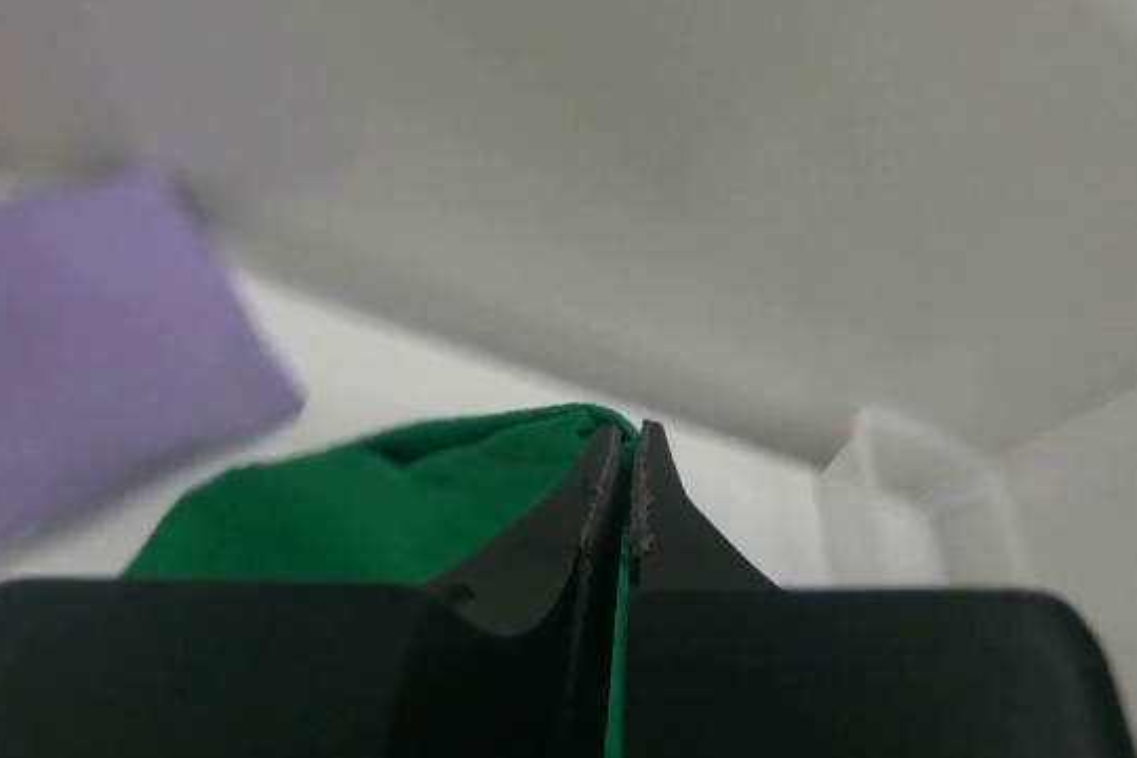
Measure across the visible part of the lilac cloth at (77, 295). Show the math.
Actual size: about 19.1 cm
Endpoints: (39, 197), (147, 473)
Size in the image = sqrt((147 - 39)^2 + (473 - 197)^2) = 296 px
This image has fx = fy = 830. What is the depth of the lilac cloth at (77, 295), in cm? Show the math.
Depth = focal length * actual size / size in the image = 830 * 19.1 / 296 = 53.6 cm
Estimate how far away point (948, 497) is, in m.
1.071
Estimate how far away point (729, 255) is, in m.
0.702
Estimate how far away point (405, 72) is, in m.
0.534
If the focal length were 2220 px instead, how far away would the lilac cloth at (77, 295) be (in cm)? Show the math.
Depth = focal length * actual size / size in the image = 2220 * 19.1 / 296 = 143.2 cm
